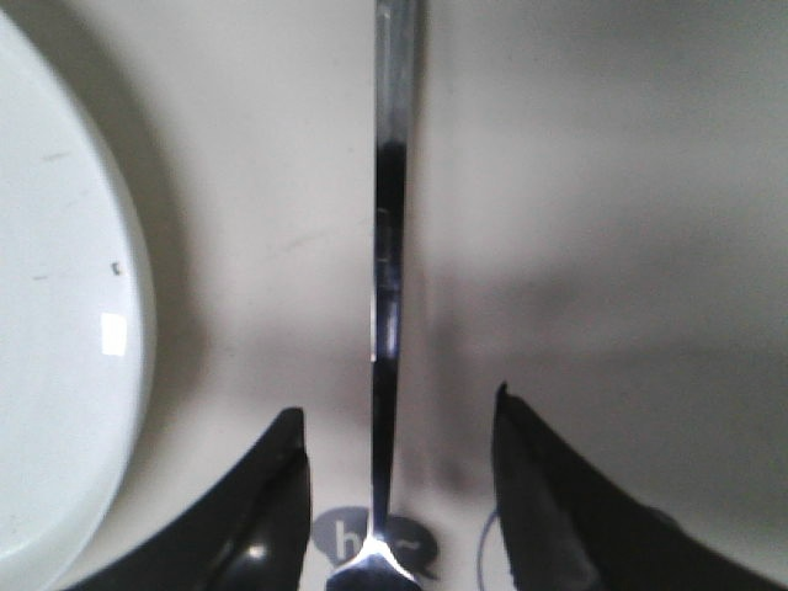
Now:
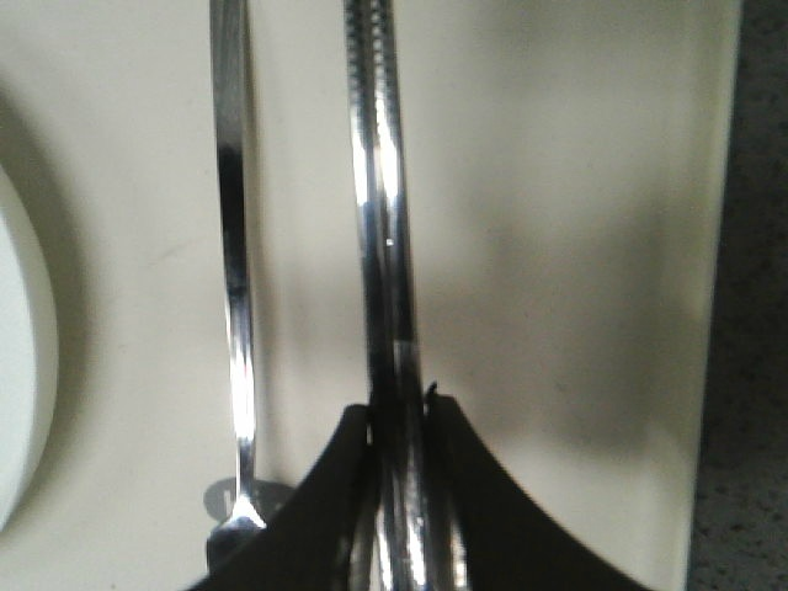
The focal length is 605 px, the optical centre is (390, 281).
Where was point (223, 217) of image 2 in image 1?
[370, 204]
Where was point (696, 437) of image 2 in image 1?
out of view
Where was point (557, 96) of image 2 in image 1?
out of view
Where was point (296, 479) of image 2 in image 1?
[430, 516]
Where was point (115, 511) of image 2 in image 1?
hidden
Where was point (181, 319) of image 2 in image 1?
[305, 322]
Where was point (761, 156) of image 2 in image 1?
out of view
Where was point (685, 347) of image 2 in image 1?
out of view
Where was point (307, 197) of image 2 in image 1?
[474, 186]
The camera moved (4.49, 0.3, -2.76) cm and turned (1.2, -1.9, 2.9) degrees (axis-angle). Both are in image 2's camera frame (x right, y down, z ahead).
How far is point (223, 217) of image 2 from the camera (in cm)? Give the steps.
Same point in image 1: (370, 204)
Lens distortion: small
Without the rotation = (370, 204) rotated by (-1.2, 1.9, -2.9) degrees = (387, 217)
Shift in x = 387 - 223 = 164 px
Pixels from centre = 387 - 390 = -3 px
Depth = (focal length * move right - pixels from centre * move ahead) / shift = (605 * 4.49 - (-3) * (-2.76)) / 164 = (2716.45 - 8.28) / 164 = 2708.17 / 164 = 16.5 cm
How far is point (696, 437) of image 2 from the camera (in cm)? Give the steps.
Same point in image 1: out of view, so can't triangulate
Depth by eye ~ 15.5 cm
